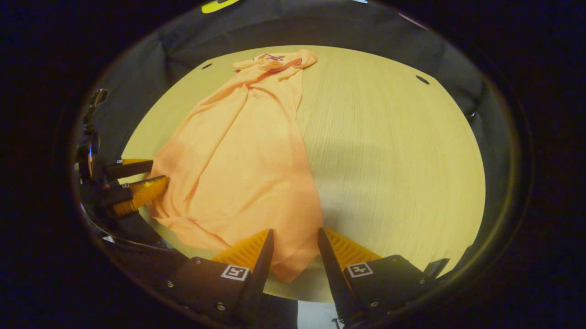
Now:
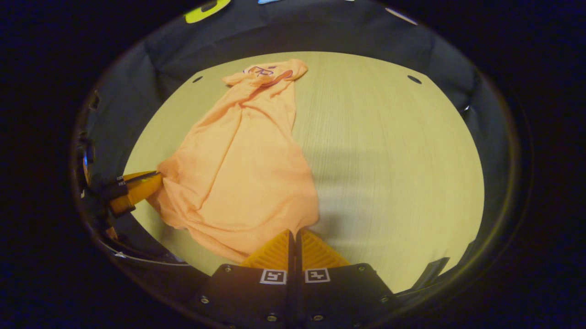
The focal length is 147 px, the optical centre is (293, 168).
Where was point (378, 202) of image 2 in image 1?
[380, 199]
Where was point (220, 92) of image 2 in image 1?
[228, 76]
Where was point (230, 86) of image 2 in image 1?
[238, 70]
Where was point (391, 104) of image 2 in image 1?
[399, 103]
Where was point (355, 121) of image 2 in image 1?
[362, 114]
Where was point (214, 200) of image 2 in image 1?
[205, 184]
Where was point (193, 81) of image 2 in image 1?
[202, 68]
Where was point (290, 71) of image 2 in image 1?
[300, 59]
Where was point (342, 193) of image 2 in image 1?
[343, 185]
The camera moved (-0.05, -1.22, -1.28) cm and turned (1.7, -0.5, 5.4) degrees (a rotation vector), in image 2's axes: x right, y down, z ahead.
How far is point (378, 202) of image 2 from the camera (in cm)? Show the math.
Match in image 1: (380, 199)
Lens distortion: too large to triangulate
Estimated depth ≈ 15.3 cm
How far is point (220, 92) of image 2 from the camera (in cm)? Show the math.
Match in image 1: (228, 76)
Lens distortion: too large to triangulate
Estimated depth ≈ 30.9 cm
